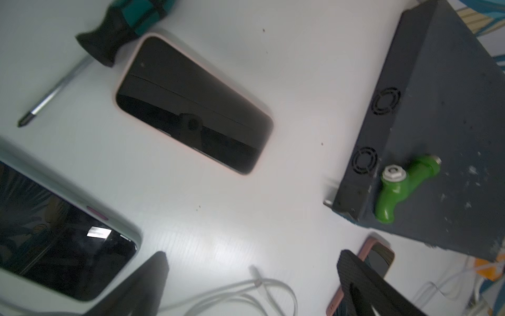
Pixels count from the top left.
Grasp planning: width of the phone at pixel column 169, row 92, in cm? 7.1 cm
How distant is the phone at pixel column 169, row 92 from the green adapter at pixel column 400, row 182, in cm? 26.7 cm
Which is the far one, the green adapter or the phone at pixel column 169, row 92? the green adapter
